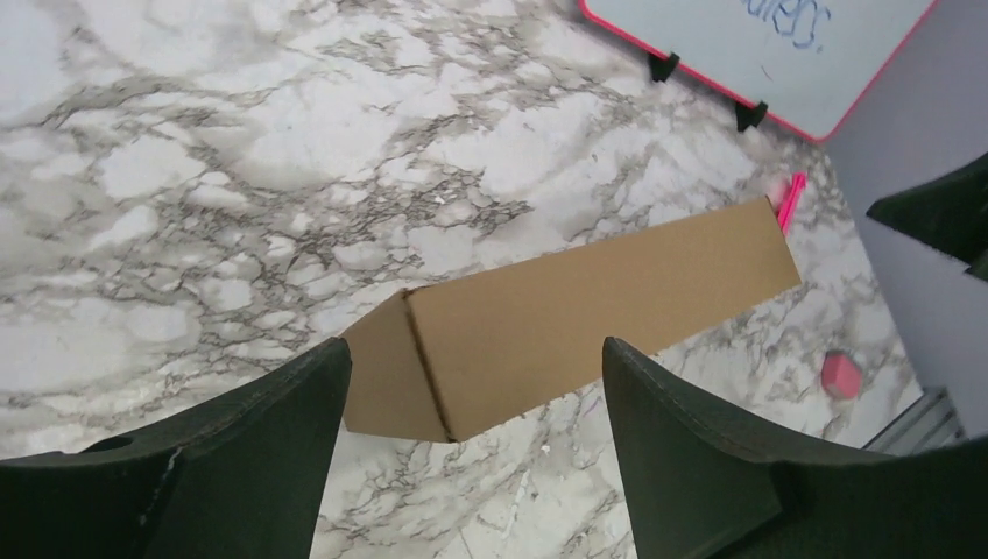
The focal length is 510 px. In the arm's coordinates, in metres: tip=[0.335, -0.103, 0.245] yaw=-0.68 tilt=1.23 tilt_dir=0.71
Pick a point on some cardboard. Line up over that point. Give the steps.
Cardboard: at (478, 344)
Spot straight below the gripper: (412, 372)
Error right in the image ≈ 0.024 m
Error up in the image ≈ 0.012 m
Image right, in the arm's axes = (cos(yaw), sin(yaw)) = (cos(-0.68), sin(-0.68)) = (0.778, -0.629)
Image up, in the arm's axes = (-sin(yaw), cos(yaw)) = (0.629, 0.778)
Move = error right * image right + error up * image up = 0.024 * (0.778, -0.629) + 0.012 * (0.629, 0.778) = (0.026, -0.006) m
New position = tip + move = (0.335, -0.103) + (0.026, -0.006) = (0.361, -0.109) m
Distance to move = sqrt(0.026^2 + (-0.006)^2) = 0.027 m
Already lined up (within 0.02 m)? 0.027 >= 0.02, so no
